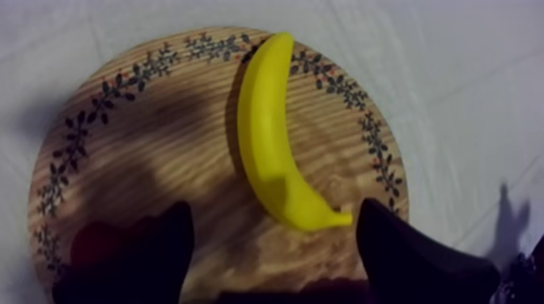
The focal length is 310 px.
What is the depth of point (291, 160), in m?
0.22
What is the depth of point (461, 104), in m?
0.32
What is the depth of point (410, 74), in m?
0.29
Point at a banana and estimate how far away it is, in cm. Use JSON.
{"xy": [291, 200], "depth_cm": 22.1}
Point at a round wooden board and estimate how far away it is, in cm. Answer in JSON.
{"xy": [138, 153], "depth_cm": 21.3}
